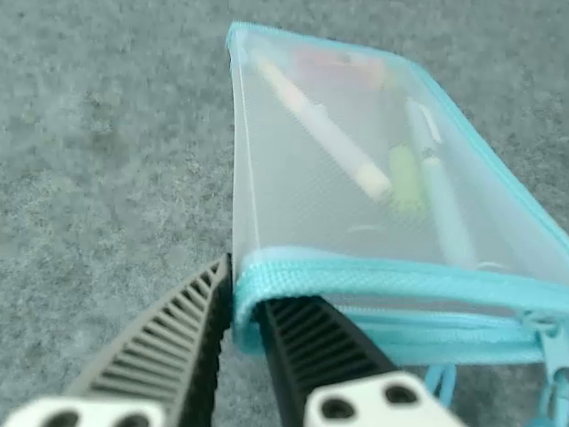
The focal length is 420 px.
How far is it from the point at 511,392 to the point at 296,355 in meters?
0.152

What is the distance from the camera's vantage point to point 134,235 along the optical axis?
0.194 meters

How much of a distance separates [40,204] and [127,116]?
0.063 meters

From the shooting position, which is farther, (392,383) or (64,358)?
(64,358)

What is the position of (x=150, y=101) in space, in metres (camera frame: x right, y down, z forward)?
(-0.074, -0.062, 0.228)

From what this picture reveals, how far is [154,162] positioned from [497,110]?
241mm

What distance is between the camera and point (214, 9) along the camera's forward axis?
27.0cm

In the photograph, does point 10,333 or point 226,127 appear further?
point 226,127

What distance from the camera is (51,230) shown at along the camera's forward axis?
187mm

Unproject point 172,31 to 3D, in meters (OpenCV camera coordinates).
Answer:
(-0.068, -0.111, 0.254)

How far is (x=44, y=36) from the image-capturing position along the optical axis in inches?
9.13

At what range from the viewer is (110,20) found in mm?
246

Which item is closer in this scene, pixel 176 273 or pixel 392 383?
pixel 392 383

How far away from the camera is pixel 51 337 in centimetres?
17.1

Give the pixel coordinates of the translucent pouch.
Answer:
(360, 177)

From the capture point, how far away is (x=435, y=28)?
320mm

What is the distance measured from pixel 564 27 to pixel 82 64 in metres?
0.380

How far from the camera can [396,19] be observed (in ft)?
1.032
